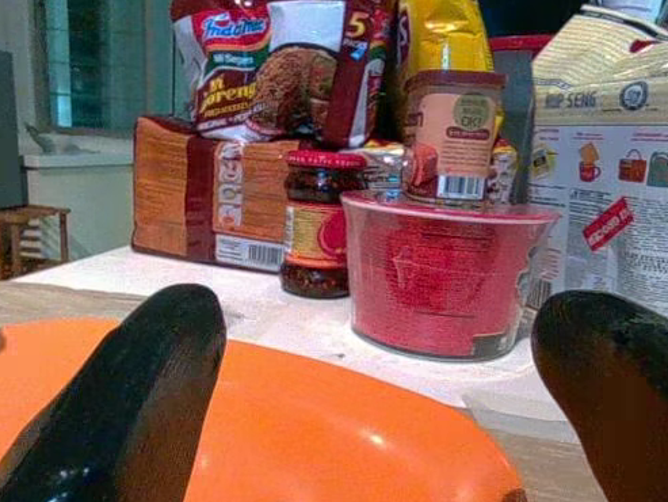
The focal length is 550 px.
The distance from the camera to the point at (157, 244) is 0.500 meters.
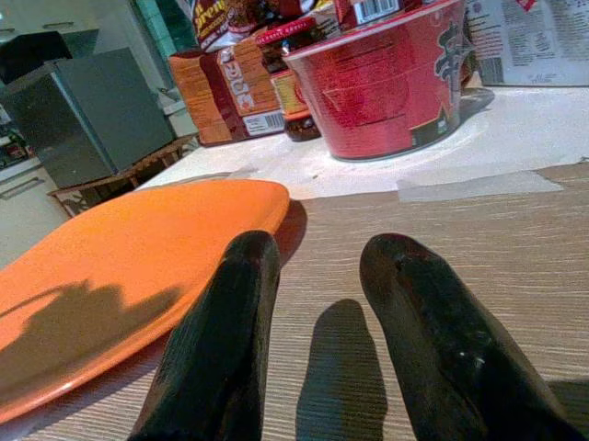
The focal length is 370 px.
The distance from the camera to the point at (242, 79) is 0.429 meters.
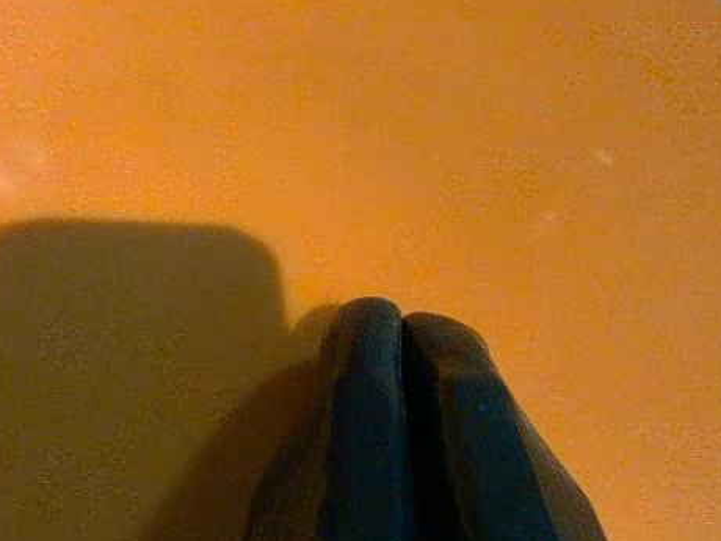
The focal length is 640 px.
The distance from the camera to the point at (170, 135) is 0.118 meters.
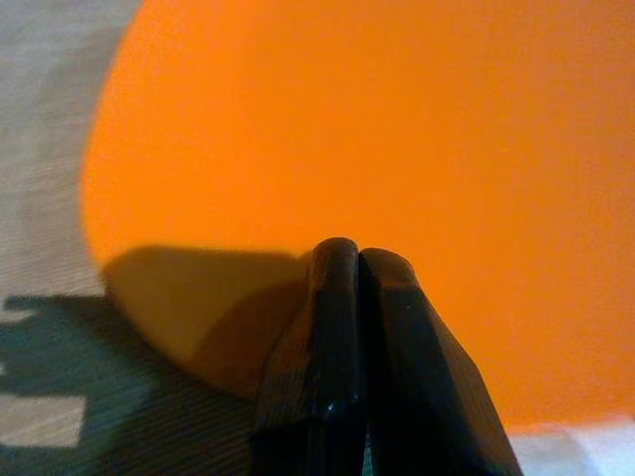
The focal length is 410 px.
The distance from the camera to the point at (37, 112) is 0.135 meters.
